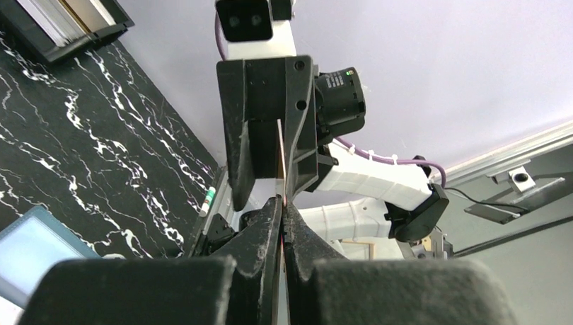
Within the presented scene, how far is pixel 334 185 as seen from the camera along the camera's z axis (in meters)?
0.42

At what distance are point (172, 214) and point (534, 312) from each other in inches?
124.60

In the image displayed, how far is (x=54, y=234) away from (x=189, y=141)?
15.62 inches

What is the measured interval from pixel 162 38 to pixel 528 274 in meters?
3.34

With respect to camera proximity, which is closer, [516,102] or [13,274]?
[13,274]

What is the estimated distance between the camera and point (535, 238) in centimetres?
277.6

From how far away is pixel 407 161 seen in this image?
475mm

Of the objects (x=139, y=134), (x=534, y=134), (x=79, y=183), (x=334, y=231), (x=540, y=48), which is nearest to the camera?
(x=79, y=183)

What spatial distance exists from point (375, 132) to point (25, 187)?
66.3 centimetres

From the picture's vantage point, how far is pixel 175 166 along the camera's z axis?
601mm

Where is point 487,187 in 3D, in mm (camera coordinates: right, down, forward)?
(536, 68, 812)

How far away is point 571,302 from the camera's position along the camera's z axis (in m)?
2.42

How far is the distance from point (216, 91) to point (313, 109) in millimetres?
512

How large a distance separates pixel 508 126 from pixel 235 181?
78.4 cm

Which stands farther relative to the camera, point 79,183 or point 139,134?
point 139,134

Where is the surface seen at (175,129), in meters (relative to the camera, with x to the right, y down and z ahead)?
(-0.239, -0.071, 0.656)

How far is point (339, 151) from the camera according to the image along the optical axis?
0.42m

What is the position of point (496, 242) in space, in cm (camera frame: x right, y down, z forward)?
(199.0, 75.6, 285.5)

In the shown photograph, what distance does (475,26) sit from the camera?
615mm

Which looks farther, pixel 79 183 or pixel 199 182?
pixel 199 182

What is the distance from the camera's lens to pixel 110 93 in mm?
520

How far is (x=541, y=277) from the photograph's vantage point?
2580 mm

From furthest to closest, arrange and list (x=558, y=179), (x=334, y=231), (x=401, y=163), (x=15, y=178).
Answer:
(x=558, y=179) > (x=334, y=231) > (x=401, y=163) > (x=15, y=178)
